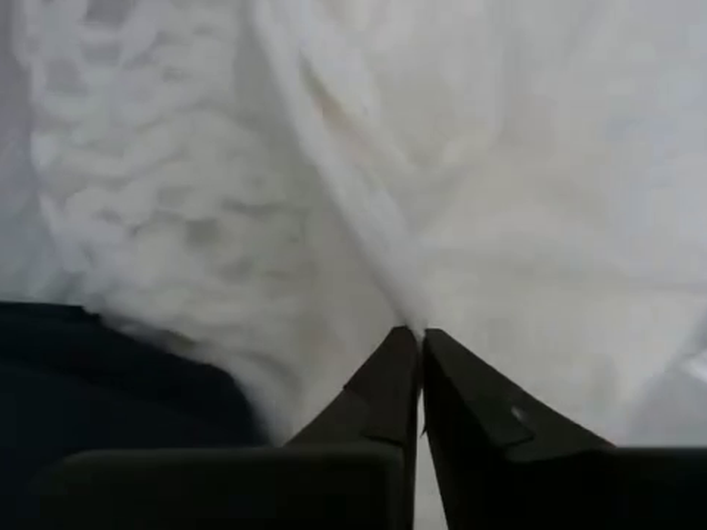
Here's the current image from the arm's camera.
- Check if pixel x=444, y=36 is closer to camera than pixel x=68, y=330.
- no
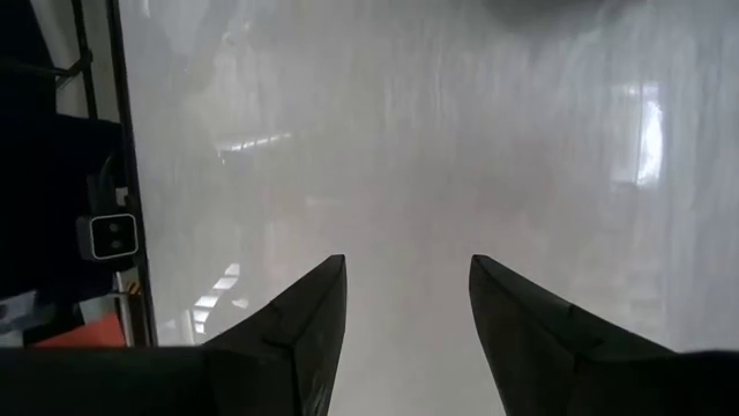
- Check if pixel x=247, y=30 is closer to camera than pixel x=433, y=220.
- no
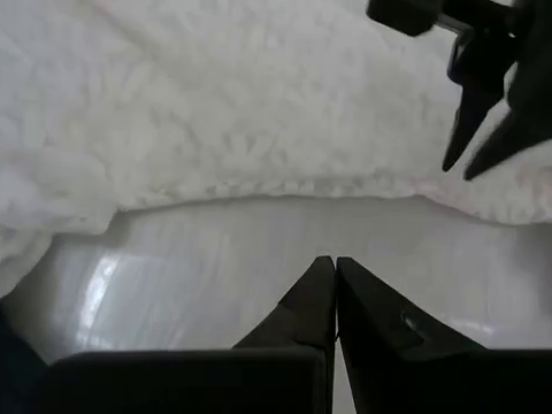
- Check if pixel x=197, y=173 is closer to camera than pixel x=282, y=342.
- no
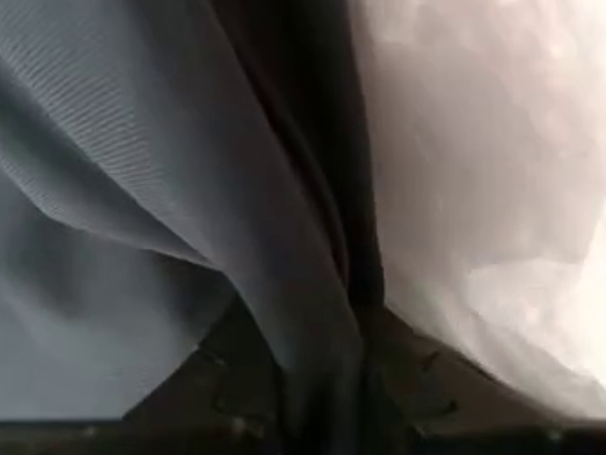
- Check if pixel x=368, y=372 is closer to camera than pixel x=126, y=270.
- yes
